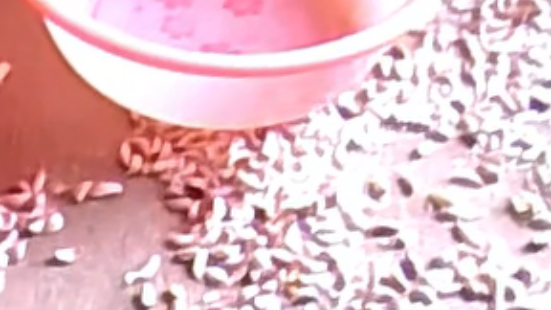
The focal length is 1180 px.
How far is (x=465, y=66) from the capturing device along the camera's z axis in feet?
3.38

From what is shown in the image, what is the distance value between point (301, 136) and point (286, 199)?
0.214 ft

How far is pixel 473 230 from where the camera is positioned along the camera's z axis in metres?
0.92

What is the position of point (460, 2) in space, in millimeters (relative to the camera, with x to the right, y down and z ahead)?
(164, -136, 1075)

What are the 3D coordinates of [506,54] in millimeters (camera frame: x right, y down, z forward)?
(197, -87, 1039)

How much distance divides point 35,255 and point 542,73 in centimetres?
45.8

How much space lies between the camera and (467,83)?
1.02 m

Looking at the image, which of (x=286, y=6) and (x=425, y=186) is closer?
(x=425, y=186)

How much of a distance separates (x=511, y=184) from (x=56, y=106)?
0.37 meters

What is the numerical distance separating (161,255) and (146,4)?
0.28 m

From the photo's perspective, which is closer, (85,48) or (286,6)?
(85,48)

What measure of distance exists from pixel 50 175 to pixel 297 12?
301 mm

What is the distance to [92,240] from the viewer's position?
87.3cm

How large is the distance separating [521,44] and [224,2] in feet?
0.85

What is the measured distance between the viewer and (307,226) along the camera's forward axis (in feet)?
2.90

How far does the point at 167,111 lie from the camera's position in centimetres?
93.6

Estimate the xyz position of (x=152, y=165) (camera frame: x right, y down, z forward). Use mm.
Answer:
(-97, 8, 928)

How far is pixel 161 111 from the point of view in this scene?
3.073ft

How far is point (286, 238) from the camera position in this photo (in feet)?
2.88

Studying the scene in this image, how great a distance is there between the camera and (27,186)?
2.938 ft
